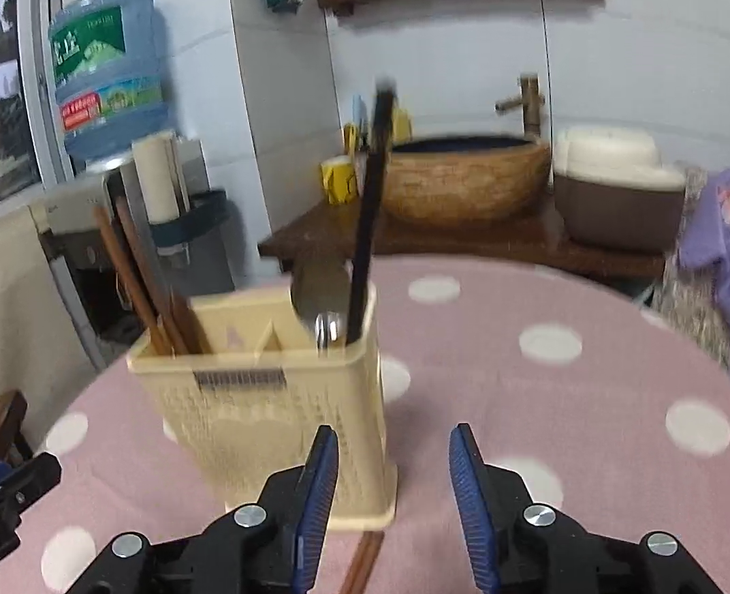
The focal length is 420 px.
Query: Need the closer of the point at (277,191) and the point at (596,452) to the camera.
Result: That's the point at (596,452).
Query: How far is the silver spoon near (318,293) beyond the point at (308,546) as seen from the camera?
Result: 17.2 centimeters behind.
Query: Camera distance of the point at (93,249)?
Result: Around 77.6 centimeters.
